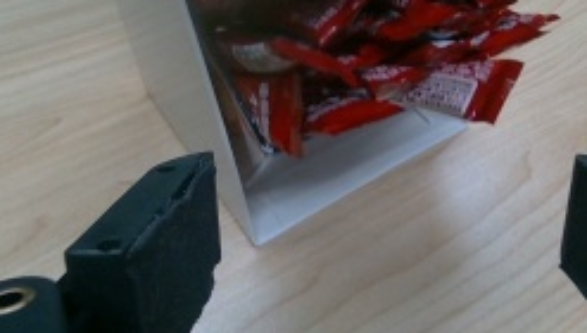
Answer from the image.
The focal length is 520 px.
[request] Compute the depth of the spot at pixel (70, 20) in camera coordinates.
[reply] 350 millimetres
[request] Can you tell if the spot at pixel (236, 41) is closer to the camera than the spot at pixel (169, 115)?
[reply] yes
[request] Tell me which of the spot at pixel (210, 120) and the spot at pixel (381, 13) is more distant from the lens.
[reply] the spot at pixel (210, 120)
[request] Please report the distance between the lens and the spot at pixel (98, 241).
[reply] 73 millimetres
[request] For this image, determine the depth of the spot at pixel (431, 255).
[reply] 234 millimetres
[request] Give me the direct distance from the spot at pixel (431, 255) to the spot at pixel (70, 20).
[reply] 276 millimetres
